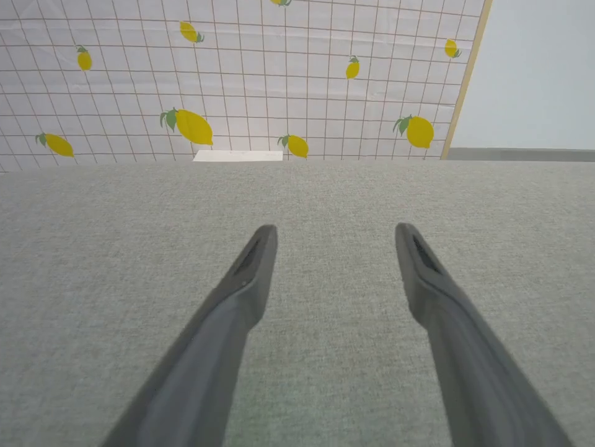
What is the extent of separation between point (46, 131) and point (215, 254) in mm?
820

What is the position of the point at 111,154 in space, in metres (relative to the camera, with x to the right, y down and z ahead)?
(-0.472, -0.176, 0.810)

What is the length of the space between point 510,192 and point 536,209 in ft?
0.09

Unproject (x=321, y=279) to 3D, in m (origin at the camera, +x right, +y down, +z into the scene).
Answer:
(0.014, 0.033, 0.181)

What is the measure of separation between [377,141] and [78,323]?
769 millimetres

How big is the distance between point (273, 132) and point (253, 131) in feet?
0.16

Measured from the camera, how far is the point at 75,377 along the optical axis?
14.3 centimetres

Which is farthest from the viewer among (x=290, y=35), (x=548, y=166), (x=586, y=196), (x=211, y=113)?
(x=211, y=113)

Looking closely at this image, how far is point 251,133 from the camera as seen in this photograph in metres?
0.78

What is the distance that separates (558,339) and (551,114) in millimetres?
1192

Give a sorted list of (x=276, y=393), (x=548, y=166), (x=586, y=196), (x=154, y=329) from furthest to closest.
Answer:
(x=548, y=166) → (x=586, y=196) → (x=154, y=329) → (x=276, y=393)

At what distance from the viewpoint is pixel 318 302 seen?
6.62 inches

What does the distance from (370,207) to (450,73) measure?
0.66 metres

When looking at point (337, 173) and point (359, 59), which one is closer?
point (337, 173)

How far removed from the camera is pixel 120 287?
0.608 ft

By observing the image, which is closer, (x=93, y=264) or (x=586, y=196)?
(x=93, y=264)

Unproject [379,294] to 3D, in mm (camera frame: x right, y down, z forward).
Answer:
(46, 40, 169)

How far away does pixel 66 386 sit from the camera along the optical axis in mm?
140

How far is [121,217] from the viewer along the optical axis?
0.24 m

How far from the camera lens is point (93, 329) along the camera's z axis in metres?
0.16

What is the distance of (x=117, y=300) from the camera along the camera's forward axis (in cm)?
17.8

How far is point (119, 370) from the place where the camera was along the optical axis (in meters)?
0.14
